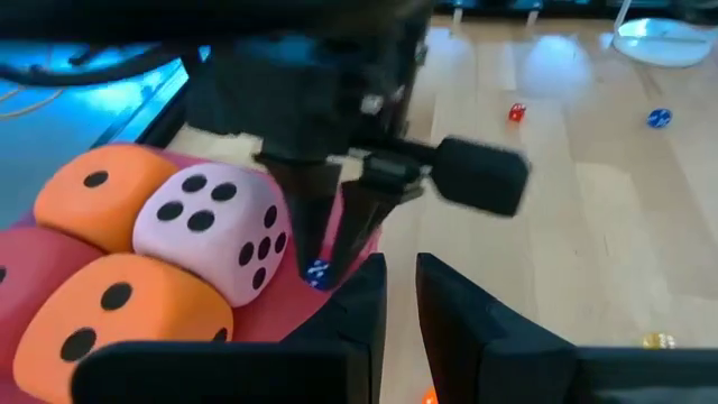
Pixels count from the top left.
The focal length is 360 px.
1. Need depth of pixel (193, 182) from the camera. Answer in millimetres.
~259 mm
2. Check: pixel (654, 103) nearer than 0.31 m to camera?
no
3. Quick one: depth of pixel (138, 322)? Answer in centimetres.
~19 cm
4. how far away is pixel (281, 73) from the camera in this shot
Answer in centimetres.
~13 cm
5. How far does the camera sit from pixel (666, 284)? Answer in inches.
~11 in
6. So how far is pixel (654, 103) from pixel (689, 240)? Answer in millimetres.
~204 mm
